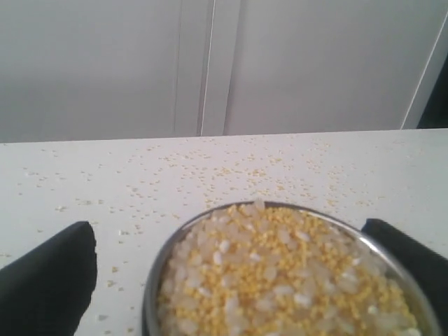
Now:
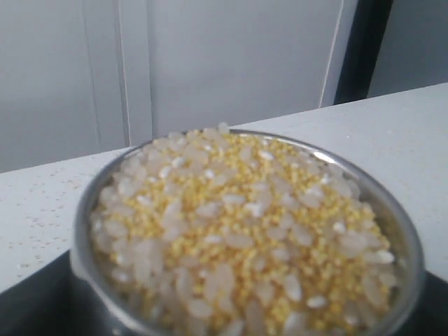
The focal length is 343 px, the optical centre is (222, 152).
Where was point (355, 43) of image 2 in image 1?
out of view
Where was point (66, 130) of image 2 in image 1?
[145, 113]
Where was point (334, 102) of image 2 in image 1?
[418, 124]
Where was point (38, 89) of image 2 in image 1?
[127, 70]
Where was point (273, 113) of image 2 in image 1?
[349, 126]
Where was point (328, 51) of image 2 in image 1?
[422, 68]
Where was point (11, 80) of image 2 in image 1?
[106, 58]
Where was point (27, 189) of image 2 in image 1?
[126, 159]
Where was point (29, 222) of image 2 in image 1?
[128, 190]
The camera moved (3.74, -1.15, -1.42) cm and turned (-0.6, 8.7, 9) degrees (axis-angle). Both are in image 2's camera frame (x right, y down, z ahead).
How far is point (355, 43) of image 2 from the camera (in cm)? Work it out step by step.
Match in image 1: out of view, so can't triangulate
Depth ≈ 103.2 cm
